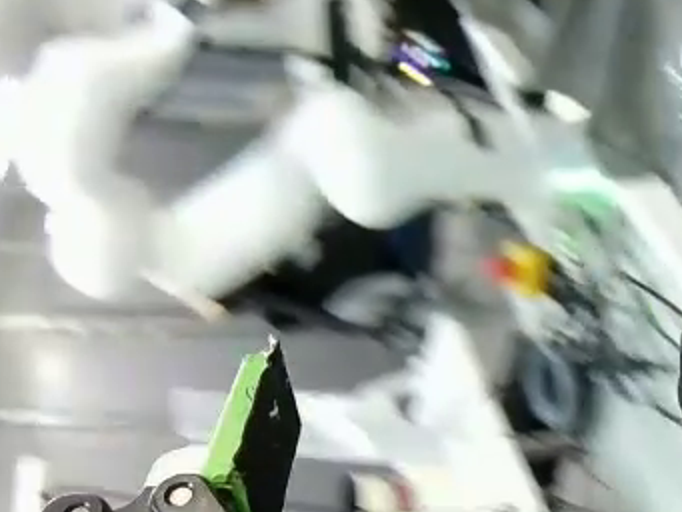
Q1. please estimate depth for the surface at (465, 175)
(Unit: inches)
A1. 35.4 in

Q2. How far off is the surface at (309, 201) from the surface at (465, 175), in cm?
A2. 19.9 cm

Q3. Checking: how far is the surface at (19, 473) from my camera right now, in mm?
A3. 2814 mm

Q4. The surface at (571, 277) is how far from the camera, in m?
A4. 0.986 m

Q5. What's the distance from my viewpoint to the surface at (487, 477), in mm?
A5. 1077 mm

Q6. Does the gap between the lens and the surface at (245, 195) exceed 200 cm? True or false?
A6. False

